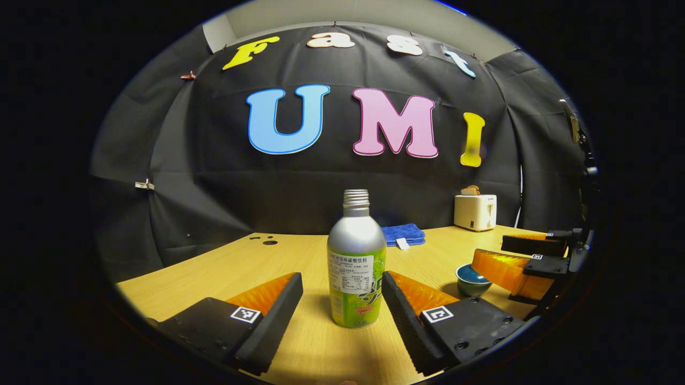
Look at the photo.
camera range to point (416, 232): 59.5 cm.
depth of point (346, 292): 15.6 cm.
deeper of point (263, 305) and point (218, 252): Point (218, 252).
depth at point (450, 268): 32.1 cm.
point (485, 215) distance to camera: 57.2 cm.
